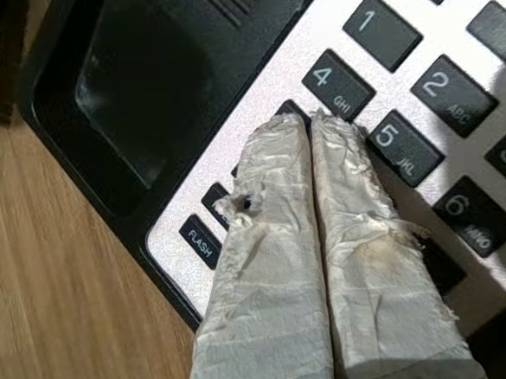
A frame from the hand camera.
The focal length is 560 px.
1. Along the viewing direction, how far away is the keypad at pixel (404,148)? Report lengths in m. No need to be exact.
Approximately 0.12 meters.
